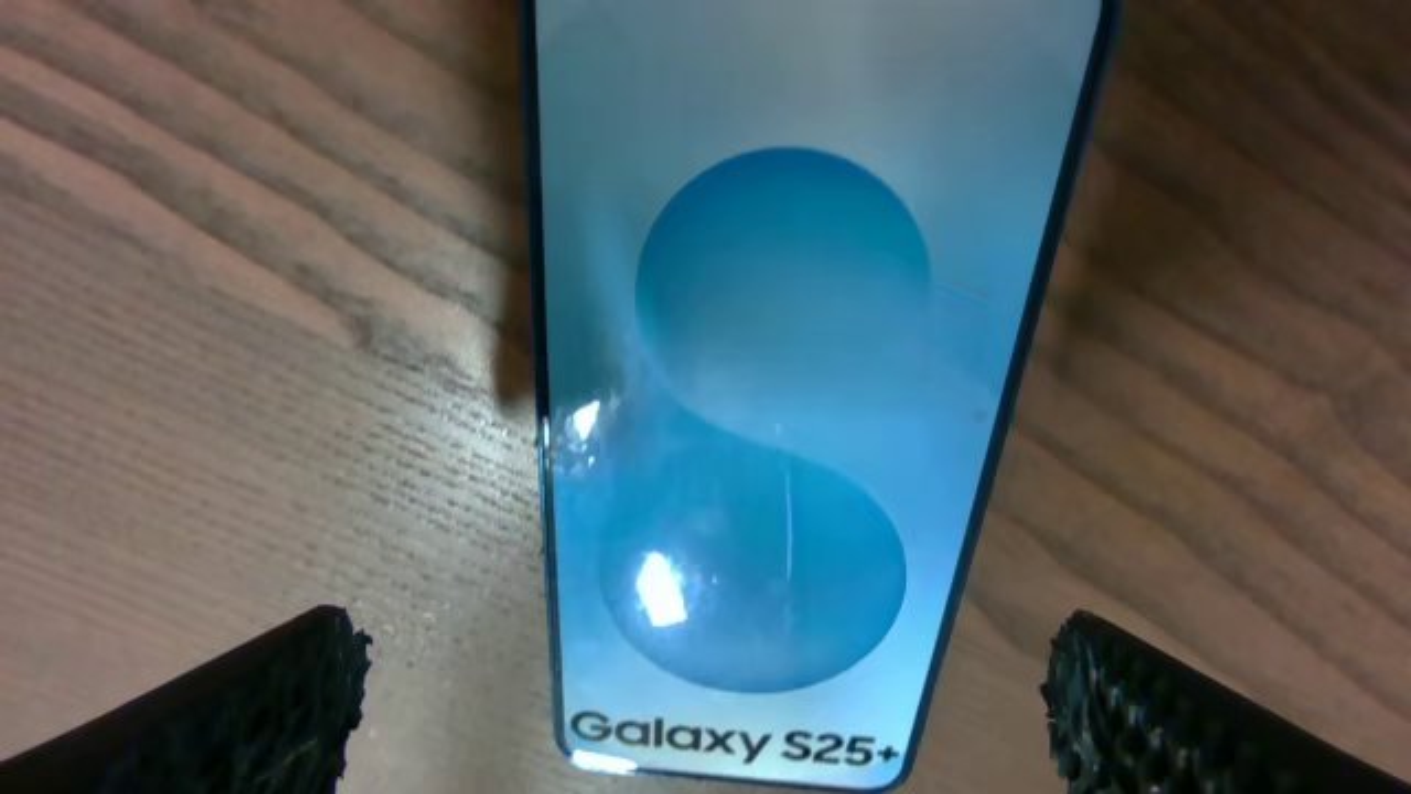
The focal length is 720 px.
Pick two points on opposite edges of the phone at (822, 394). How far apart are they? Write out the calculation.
Real size ≈ 7.5 cm
Endpoints: (539, 394), (1015, 394)
Size in pixels = 1015 − 539 = 476 px
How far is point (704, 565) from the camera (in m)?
0.13
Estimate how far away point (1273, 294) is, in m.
0.11
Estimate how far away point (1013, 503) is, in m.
0.13
